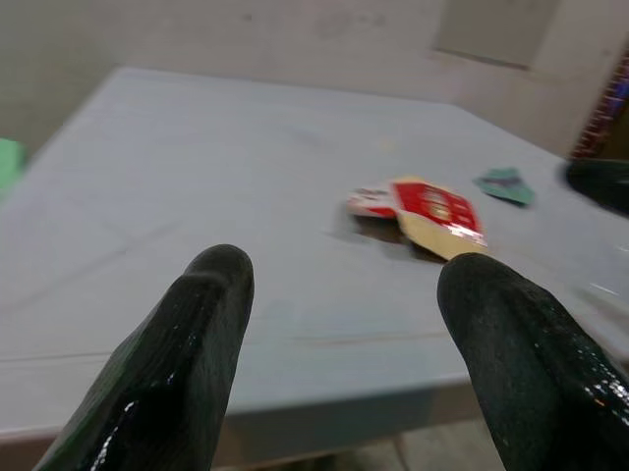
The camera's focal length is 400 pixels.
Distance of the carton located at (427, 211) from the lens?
32.3 cm
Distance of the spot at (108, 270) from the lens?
22.7 cm
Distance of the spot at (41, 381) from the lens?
16.0 cm
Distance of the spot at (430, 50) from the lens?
89.3 cm
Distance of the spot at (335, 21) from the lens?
83.6 cm
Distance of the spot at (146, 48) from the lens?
85.8 cm
